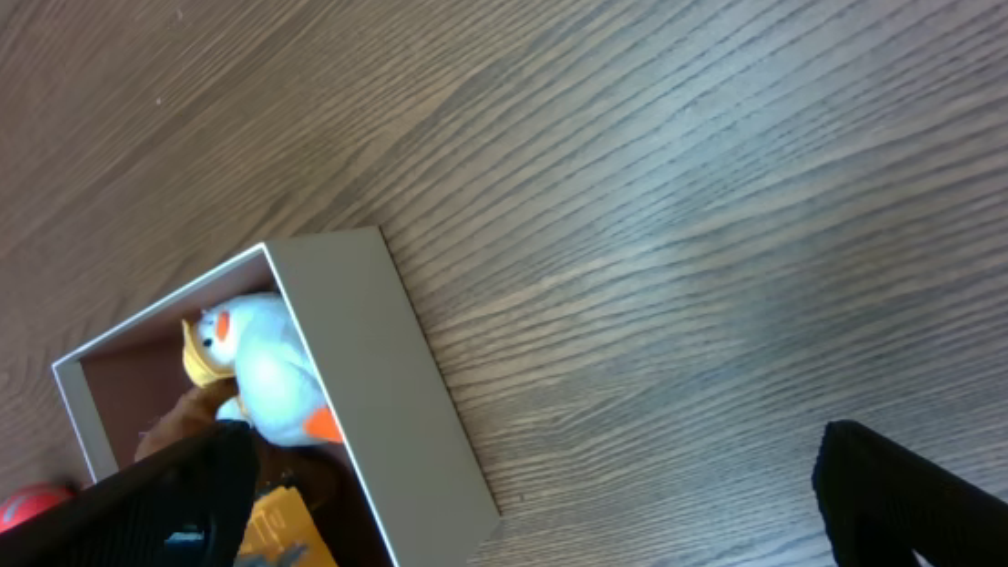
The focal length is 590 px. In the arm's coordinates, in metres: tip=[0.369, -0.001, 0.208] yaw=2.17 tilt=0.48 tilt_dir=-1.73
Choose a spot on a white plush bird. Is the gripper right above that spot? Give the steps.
White plush bird: pixel (243, 341)
Spot straight below the gripper: (681, 266)
Gap right in the image: about -0.234 m
Gap up in the image: about -0.050 m
Image right, in the arm's axes = (cos(yaw), sin(yaw)) = (cos(2.17), sin(2.17)) = (-0.564, 0.826)
Image up, in the arm's axes = (-sin(yaw), cos(yaw)) = (-0.826, -0.564)
Move = gap right * image right + gap up * image up = -0.234 * (-0.564, 0.826) + (-0.050) * (-0.826, -0.564) = (0.173, -0.165) m
Target = tip + move = (0.369, -0.001) + (0.173, -0.165) = (0.542, -0.166) m
Length of the move = sqrt(0.173^2 + (-0.165)^2) = 0.239 m
Lined up (within 0.02 m)? 0.239 >= 0.02, so no
